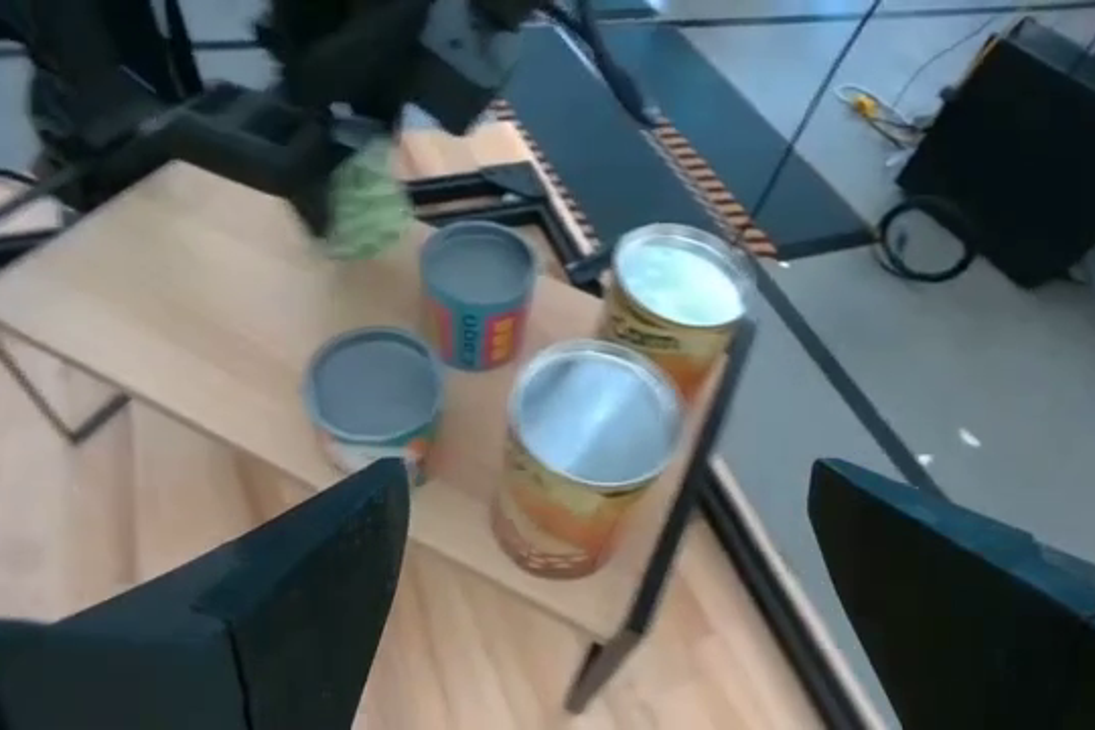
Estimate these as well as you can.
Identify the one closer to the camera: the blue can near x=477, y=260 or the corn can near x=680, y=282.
The corn can.
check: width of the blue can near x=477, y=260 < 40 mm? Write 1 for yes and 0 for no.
0
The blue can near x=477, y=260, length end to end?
8.3 cm.
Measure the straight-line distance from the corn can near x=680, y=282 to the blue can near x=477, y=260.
11.4 cm.
